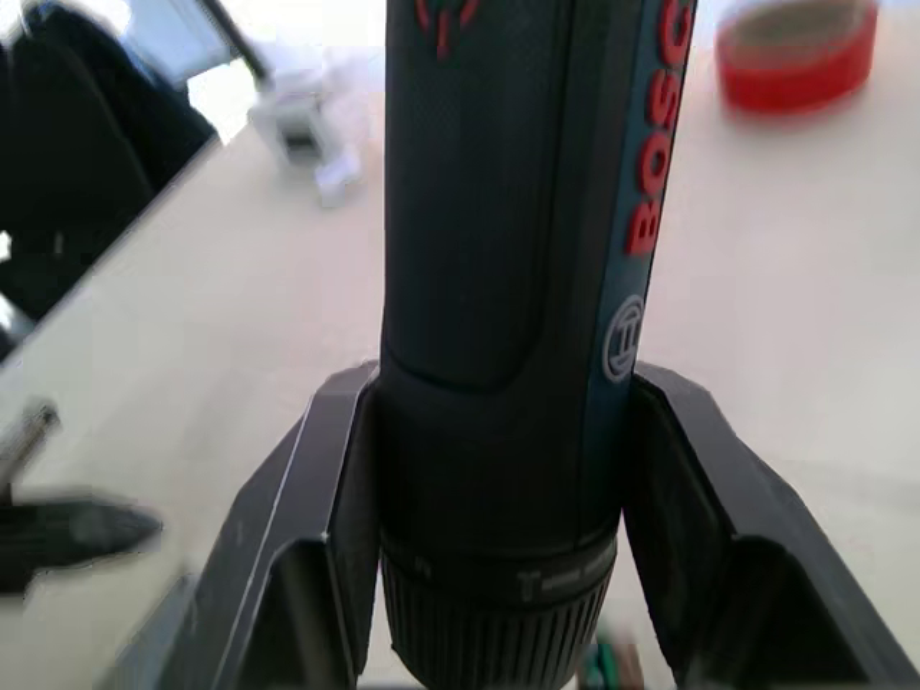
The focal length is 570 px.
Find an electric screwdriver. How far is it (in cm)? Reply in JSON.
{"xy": [532, 108], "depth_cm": 5.8}
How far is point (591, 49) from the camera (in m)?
0.056
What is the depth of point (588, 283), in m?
0.064
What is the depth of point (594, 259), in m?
0.063
